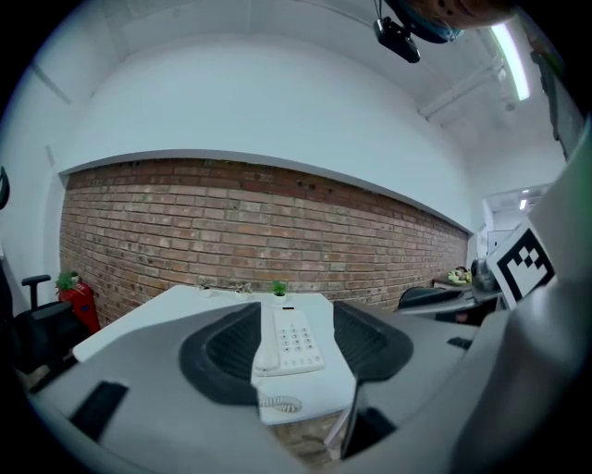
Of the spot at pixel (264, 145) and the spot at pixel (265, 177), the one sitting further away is the spot at pixel (265, 177).
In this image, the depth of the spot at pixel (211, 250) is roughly 63.9 centimetres.
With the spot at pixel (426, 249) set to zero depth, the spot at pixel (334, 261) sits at -26.7 centimetres.
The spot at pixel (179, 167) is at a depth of 60.0 centimetres.
